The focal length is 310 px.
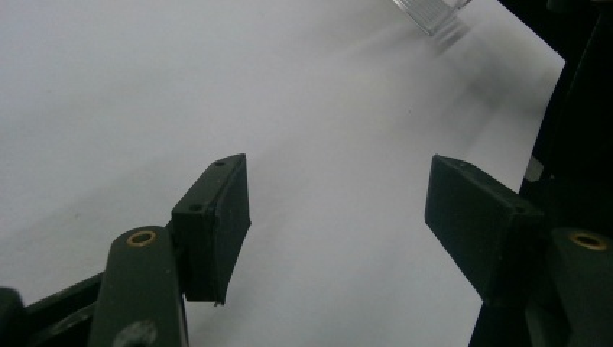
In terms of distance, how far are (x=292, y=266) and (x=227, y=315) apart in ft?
0.13

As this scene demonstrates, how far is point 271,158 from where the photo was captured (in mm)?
184

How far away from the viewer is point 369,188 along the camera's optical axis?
0.20 m

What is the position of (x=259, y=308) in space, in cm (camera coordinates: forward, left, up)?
(14.5, 2.2, -6.2)

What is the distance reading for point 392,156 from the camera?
0.23 meters

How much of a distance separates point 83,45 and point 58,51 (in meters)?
0.01

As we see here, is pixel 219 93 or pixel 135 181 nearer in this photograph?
pixel 135 181

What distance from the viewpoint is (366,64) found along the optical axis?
0.26m

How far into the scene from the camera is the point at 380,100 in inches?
9.83

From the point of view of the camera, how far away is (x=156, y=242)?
0.07 meters

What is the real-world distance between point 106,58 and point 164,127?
52mm

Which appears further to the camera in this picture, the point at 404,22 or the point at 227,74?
the point at 404,22

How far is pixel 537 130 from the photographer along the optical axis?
33.3 centimetres

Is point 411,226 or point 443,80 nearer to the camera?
point 411,226

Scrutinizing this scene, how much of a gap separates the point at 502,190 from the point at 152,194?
5.57 inches

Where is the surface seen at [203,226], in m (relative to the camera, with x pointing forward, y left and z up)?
(0.071, 0.023, -0.012)

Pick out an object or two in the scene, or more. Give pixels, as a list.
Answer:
- clear stand [433,12]

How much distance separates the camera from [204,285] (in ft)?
0.24
